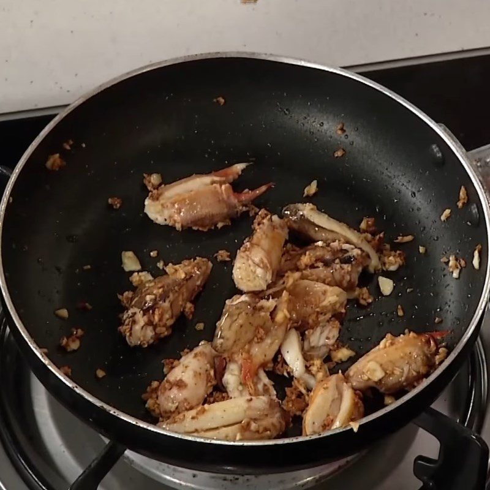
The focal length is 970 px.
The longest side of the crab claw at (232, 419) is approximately 6.5 cm.
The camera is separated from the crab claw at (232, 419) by 50.0 cm.
